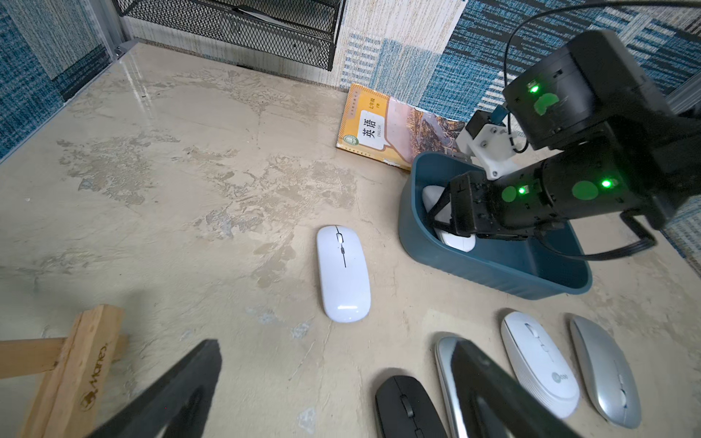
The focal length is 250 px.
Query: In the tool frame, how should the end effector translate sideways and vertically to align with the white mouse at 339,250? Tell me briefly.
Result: You'd move 1mm right and 77mm down.
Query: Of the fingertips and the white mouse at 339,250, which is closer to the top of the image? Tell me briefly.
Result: The white mouse at 339,250 is closer to the top edge than the fingertips.
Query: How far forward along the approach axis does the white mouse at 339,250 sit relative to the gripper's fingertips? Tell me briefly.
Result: 173mm forward.
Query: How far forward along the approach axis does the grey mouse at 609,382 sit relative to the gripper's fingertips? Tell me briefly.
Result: 111mm forward.
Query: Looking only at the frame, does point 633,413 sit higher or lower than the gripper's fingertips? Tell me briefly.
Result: In the frame, point 633,413 appears lower than the gripper's fingertips.
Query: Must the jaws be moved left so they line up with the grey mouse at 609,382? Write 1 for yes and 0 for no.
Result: 0
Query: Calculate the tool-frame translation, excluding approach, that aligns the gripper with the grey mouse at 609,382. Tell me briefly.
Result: Shift 320mm right and 210mm down.
